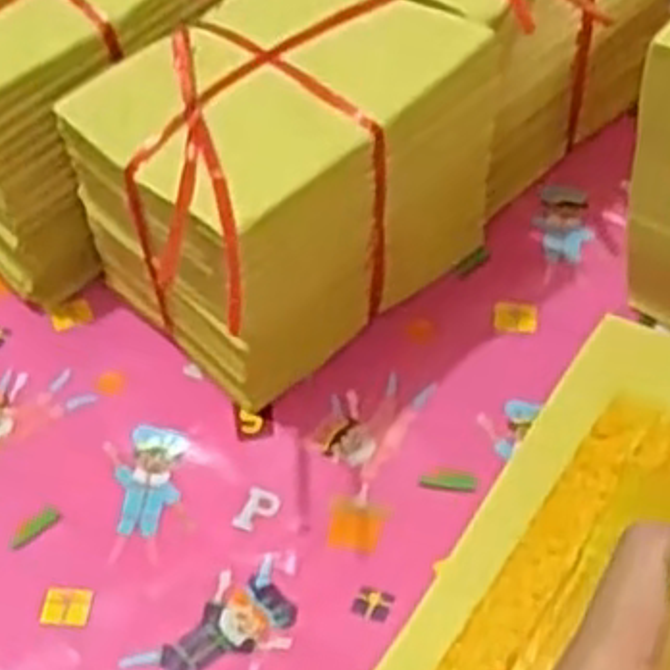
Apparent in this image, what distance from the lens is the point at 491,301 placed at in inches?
24.94

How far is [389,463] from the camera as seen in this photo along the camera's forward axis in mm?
573

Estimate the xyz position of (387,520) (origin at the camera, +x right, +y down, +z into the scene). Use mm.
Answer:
(24, 83, 557)

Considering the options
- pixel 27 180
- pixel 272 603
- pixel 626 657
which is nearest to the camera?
pixel 626 657

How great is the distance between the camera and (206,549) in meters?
0.552

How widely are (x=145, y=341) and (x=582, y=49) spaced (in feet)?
0.881

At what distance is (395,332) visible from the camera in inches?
24.42

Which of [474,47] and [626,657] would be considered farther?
[474,47]

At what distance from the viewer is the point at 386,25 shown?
1.864 ft

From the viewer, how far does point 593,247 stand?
656 millimetres

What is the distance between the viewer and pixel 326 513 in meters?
0.561

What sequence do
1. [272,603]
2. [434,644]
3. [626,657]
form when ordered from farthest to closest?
1. [272,603]
2. [434,644]
3. [626,657]

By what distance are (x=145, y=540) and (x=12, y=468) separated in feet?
0.255

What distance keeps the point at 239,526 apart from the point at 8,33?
0.249 meters

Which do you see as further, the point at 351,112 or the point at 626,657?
the point at 351,112

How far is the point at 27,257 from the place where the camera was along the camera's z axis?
2.049 ft

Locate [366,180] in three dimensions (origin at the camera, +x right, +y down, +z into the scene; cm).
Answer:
(1.4, -6.7, 54.8)

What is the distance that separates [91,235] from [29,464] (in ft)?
0.387

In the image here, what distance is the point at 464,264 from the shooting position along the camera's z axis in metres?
0.651

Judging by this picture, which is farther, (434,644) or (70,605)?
(70,605)

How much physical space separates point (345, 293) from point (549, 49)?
15.6 centimetres

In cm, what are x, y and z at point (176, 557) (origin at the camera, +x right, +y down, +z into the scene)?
(-7.1, 9.9, 55.1)

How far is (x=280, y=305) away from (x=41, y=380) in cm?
13.8
